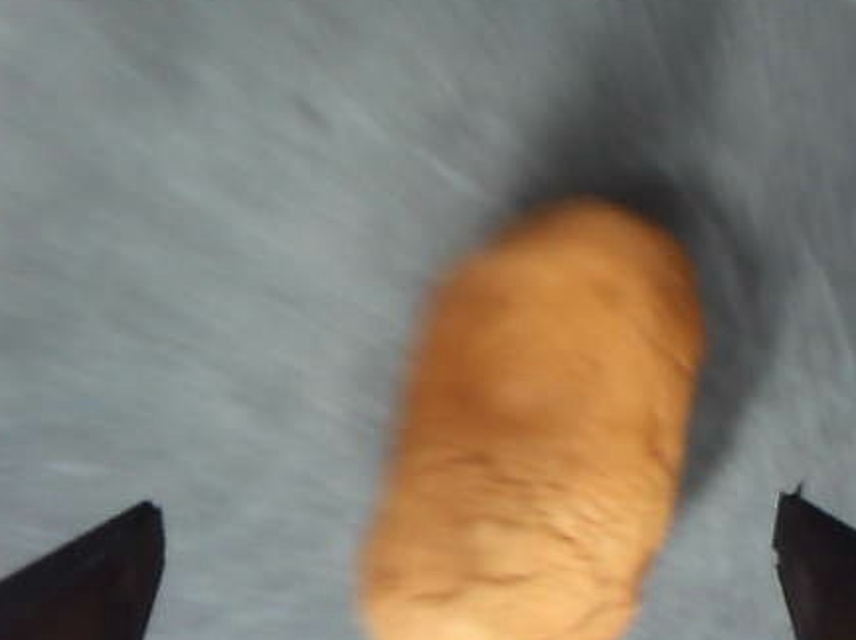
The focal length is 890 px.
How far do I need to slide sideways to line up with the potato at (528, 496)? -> Right: 0.3 in
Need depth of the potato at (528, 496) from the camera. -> 5.3 in
